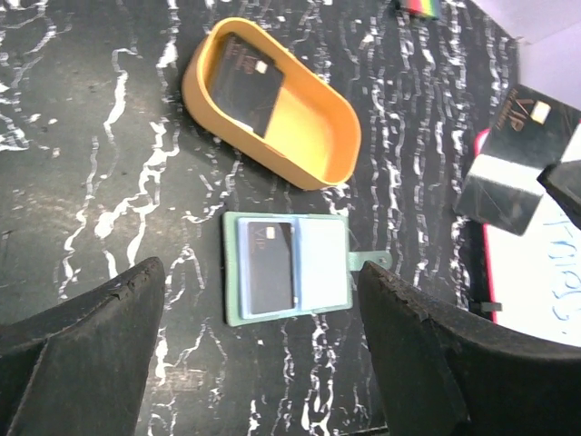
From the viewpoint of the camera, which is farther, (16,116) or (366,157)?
(366,157)

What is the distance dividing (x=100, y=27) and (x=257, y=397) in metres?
0.351

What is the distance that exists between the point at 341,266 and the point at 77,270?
266mm

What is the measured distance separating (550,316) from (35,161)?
671mm

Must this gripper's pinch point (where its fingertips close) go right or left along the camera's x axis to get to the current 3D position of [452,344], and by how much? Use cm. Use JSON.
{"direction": "right", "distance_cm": 4.3}

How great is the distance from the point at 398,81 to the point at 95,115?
16.42 inches

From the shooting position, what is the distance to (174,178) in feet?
1.106

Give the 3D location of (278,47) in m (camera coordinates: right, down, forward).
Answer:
(-0.012, -0.162, 0.373)

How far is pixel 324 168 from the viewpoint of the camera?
0.442 metres

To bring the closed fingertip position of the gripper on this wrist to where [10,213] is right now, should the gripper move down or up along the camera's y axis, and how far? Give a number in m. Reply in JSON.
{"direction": "up", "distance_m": 0.022}

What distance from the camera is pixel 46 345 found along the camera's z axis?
68 mm

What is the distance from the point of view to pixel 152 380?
30.6 centimetres

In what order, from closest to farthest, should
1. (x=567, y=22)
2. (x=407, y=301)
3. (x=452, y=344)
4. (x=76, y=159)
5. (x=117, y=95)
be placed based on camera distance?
1. (x=452, y=344)
2. (x=407, y=301)
3. (x=76, y=159)
4. (x=117, y=95)
5. (x=567, y=22)

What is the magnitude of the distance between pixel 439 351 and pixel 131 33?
34.9 cm

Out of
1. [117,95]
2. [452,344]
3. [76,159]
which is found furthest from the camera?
[117,95]

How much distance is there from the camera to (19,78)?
270 millimetres

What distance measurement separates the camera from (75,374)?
0.078 metres

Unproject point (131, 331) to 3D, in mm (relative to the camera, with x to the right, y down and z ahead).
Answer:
(-46, 33, 110)

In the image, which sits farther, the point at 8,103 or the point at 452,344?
the point at 8,103

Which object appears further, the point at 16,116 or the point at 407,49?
the point at 407,49

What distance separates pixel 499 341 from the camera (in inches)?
2.90

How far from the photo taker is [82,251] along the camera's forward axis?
0.932 ft

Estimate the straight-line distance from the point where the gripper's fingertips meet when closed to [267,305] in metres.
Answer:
0.228

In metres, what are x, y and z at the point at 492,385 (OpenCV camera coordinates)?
(0.032, 0.027, 0.064)

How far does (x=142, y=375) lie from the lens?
12.0 cm

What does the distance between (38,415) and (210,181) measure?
30.3 cm

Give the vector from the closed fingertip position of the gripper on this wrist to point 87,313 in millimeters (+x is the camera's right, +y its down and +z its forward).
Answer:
(-35, 3, -62)
